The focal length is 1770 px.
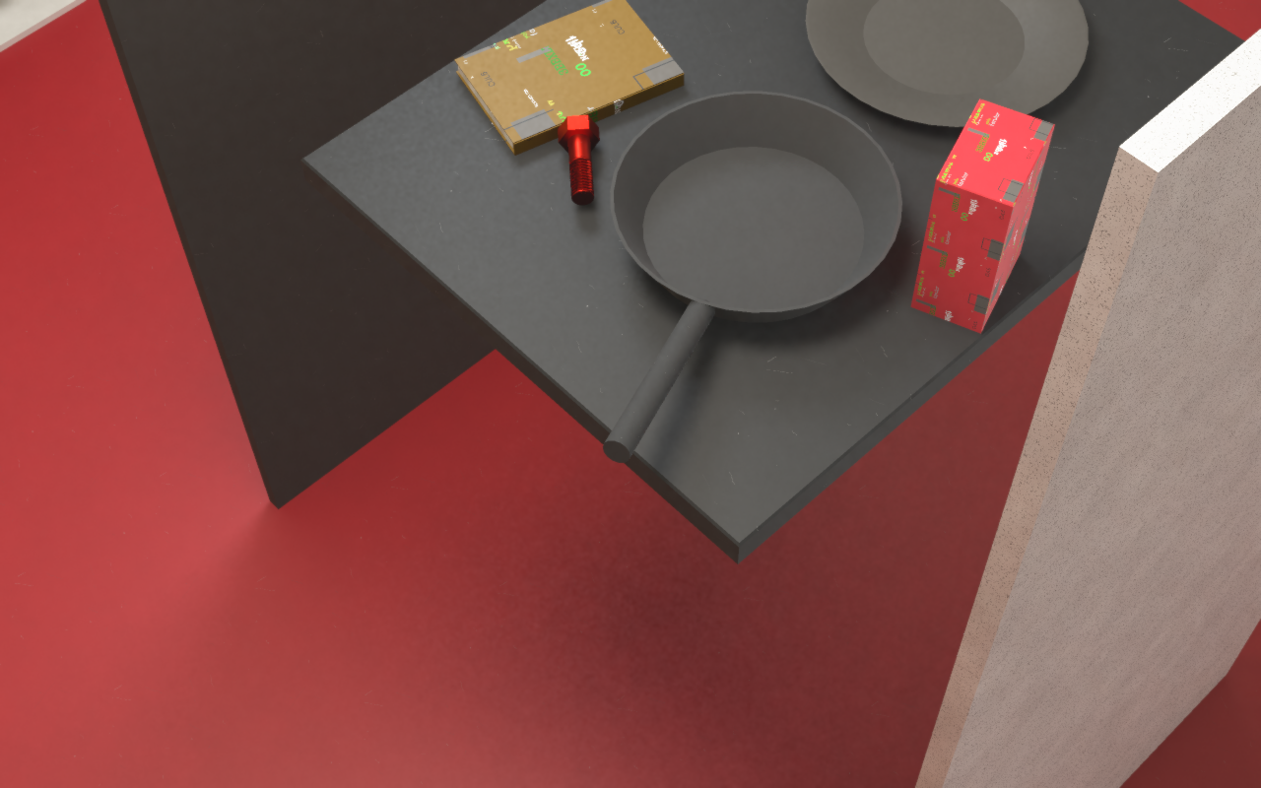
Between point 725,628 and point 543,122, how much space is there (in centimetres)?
96.1

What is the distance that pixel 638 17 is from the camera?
1.614 m

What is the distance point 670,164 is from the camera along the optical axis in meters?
1.519

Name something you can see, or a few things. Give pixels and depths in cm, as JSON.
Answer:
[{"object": "book", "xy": [568, 73], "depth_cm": 157.4}, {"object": "box", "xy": [980, 214], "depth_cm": 131.8}]

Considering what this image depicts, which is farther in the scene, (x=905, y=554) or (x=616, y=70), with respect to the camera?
(x=905, y=554)

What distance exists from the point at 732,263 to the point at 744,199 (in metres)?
0.071

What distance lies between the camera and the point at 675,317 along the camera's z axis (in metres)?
1.437

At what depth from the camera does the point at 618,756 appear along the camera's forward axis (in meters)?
2.207

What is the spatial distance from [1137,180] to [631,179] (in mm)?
778

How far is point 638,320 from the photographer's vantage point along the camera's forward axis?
4.711 feet

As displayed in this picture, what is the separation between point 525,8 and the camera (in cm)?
212.1

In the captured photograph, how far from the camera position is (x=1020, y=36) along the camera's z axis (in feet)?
5.286

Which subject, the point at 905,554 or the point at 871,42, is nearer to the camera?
the point at 871,42

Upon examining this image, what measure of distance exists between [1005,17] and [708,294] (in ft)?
1.399

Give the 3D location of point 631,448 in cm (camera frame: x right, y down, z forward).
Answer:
(0.1, 4.0, 128.5)

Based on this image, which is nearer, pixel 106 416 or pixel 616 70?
pixel 616 70

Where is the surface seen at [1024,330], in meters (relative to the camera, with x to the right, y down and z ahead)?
(0.575, -0.093, 2.579)

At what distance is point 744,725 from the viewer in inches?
87.78
